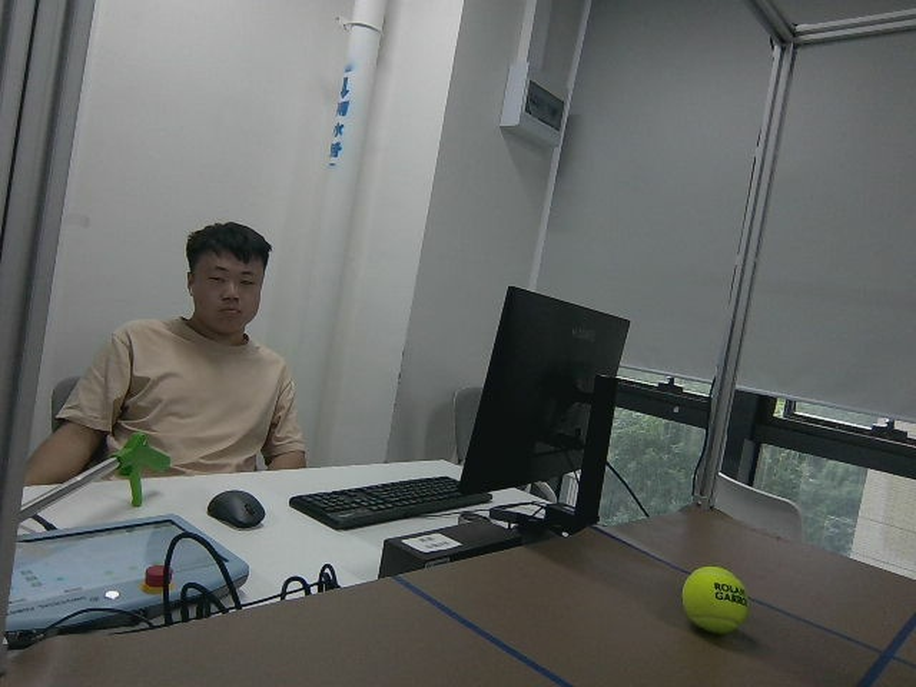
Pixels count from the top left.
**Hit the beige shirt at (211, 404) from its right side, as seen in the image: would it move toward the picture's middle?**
No.

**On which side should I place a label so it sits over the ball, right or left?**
Right.

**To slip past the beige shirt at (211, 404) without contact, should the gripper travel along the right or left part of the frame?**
Right.

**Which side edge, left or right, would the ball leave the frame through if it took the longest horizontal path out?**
Left.

